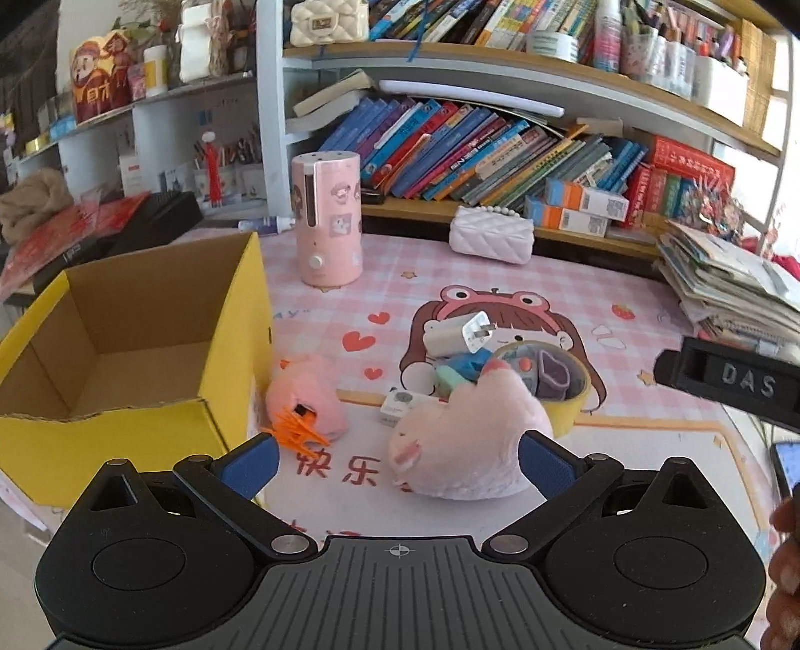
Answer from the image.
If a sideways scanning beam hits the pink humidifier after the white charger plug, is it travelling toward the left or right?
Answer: left
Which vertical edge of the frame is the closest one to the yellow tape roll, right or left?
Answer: right
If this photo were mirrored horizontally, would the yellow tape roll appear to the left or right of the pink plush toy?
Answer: left
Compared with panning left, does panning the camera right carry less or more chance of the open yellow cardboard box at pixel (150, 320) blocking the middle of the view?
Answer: less
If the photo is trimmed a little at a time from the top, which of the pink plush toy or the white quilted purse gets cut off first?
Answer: the white quilted purse
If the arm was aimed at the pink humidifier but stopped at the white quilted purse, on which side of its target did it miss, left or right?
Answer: right
